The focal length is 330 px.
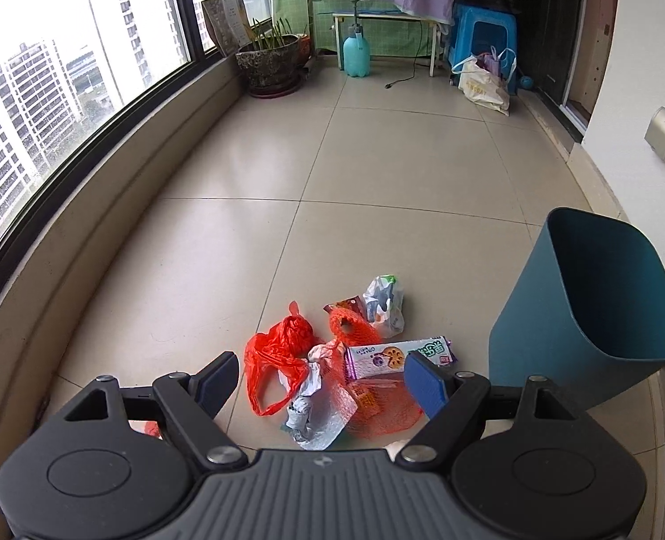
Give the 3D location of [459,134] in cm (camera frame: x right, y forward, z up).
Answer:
(44.0, 101.6, 46.7)

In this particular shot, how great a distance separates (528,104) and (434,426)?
1647mm

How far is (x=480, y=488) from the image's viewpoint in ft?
0.151

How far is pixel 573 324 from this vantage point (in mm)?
265

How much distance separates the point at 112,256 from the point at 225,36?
111.3 centimetres

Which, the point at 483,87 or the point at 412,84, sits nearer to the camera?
the point at 483,87

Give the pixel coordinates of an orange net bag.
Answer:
(366,404)

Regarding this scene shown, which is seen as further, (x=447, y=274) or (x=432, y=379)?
(x=447, y=274)

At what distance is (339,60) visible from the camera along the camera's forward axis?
4.685 ft

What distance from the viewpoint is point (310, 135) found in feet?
3.381

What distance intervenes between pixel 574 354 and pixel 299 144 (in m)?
0.945

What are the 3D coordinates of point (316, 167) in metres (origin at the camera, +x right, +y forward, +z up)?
(-0.045, 0.908, 0.291)

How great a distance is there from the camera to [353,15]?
1201 mm

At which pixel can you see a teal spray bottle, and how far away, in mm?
(357,55), 1305 mm

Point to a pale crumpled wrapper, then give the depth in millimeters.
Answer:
[312,408], 481 millimeters

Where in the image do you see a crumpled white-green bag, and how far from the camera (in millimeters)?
(385, 304), 583 millimeters

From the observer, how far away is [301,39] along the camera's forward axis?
1245 mm

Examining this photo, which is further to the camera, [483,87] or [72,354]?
[483,87]

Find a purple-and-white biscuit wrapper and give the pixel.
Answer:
(397,357)

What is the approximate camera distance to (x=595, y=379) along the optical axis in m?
0.267

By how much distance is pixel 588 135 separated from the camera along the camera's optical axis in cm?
77.2

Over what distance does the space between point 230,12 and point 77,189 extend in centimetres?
116.8

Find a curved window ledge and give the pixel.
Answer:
[104,213]
